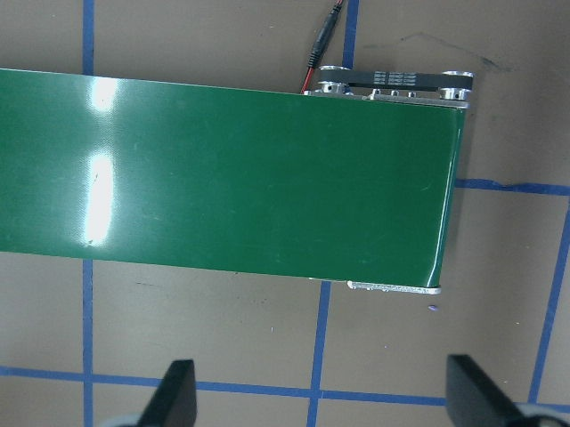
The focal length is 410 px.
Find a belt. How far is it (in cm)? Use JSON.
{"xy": [223, 169], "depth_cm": 34.0}
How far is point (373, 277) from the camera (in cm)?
35.4
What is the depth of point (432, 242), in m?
0.350
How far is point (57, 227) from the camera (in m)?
0.349
